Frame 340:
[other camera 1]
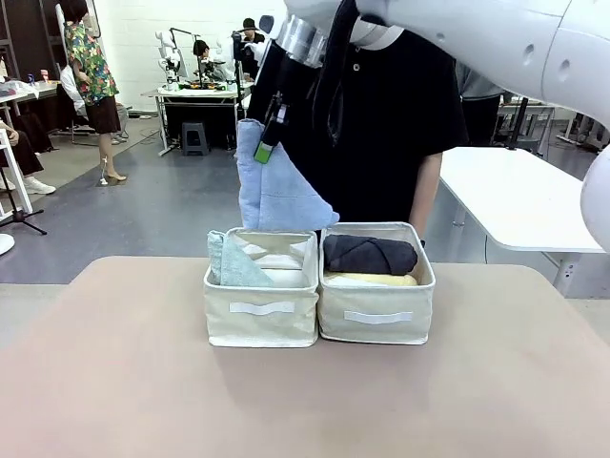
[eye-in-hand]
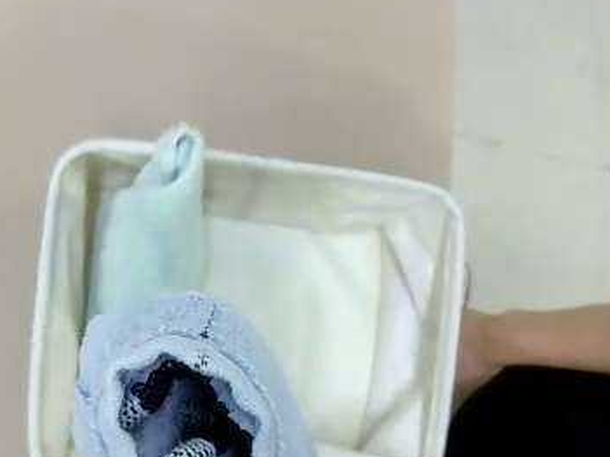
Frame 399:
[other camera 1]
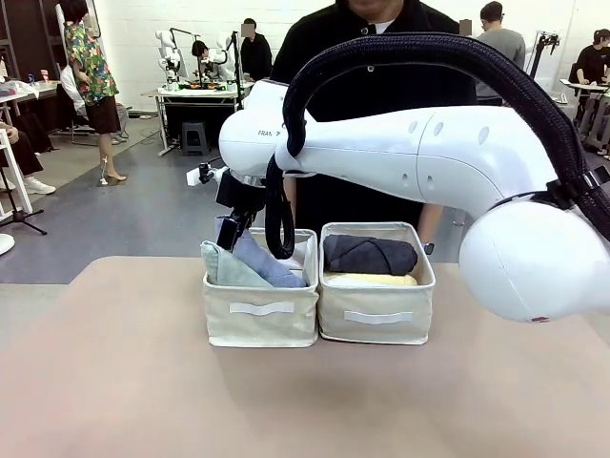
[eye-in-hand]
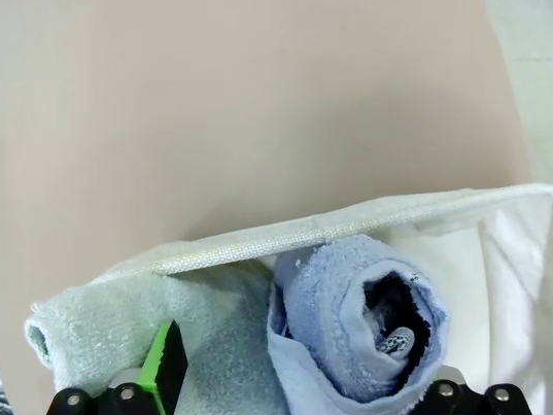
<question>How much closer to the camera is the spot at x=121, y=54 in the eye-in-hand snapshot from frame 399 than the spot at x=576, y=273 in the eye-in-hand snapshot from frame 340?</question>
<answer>1313 mm</answer>
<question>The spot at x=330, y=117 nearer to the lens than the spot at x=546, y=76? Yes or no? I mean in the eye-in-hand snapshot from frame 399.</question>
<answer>Yes</answer>
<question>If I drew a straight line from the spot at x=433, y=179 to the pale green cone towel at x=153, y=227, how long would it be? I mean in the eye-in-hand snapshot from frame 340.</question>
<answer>311 mm</answer>
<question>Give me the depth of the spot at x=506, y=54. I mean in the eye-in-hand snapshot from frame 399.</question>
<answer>1079 mm</answer>
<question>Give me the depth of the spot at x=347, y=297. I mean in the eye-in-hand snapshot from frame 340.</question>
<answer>532 mm</answer>
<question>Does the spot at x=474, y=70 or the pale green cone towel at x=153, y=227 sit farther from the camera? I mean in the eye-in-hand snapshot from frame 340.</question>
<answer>The spot at x=474, y=70</answer>
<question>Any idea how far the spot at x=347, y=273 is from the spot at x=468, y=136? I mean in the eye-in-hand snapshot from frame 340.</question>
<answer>1129 mm</answer>
